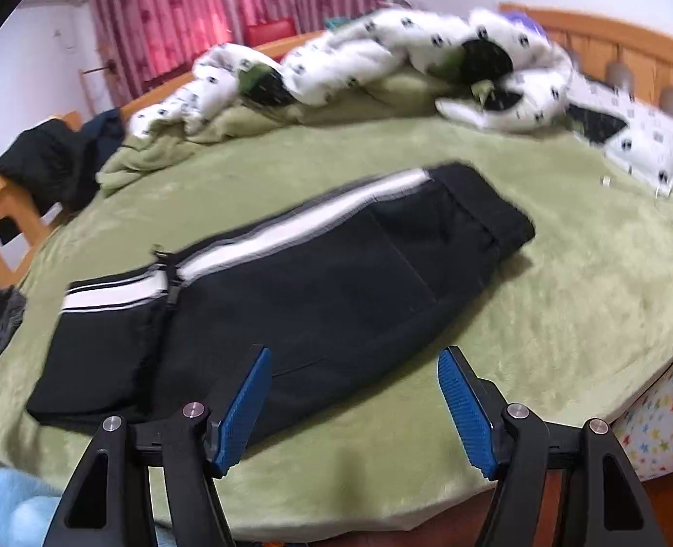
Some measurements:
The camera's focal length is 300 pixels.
Estimate how far from the lens the green blanket at pixel x=592, y=292 is. Report lengths in m. Leave out the unit.

0.221

how far behind pixel x=378, y=296, depth-wise, is pixel x=263, y=165 (m)? Leave out the unit.

0.329

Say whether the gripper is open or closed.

The gripper is open.

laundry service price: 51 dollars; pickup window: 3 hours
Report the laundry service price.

51 dollars

How far does pixel x=269, y=178 lie from the point of view of this shot (m)? Leave out the unit.

0.532

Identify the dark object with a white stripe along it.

It is a folded piece of black clothing, which looks like a pair of pants.

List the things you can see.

Bed, green sheet, folded black garment, patterned bedding, curtains, gripper fingers

